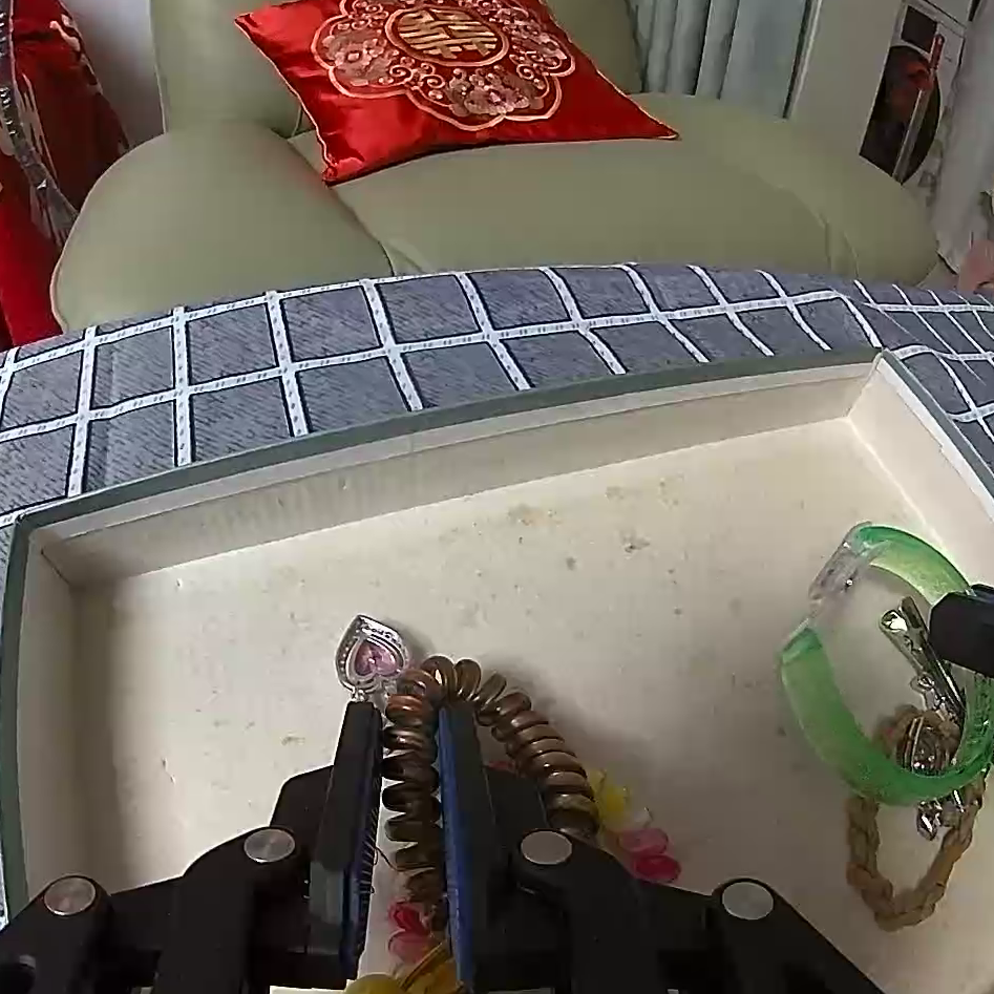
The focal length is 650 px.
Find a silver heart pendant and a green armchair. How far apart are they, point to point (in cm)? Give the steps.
Silver heart pendant: at (373, 654), depth ~ 15.0 cm
Green armchair: at (215, 209), depth ~ 44.0 cm
Offset in the image plane ~ 32.8 cm
Depth offset = 44.0 - 15.0 = 29.0 cm
Distance = sqrt(offset in the image plane**2 + depth offset**2) = sqrt(32.8**2 + 29.0**2) = 43.8 cm
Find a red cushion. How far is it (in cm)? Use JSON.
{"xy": [414, 66], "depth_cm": 55.7}
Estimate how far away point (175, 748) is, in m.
0.14
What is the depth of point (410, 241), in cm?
46.4
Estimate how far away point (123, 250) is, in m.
0.41
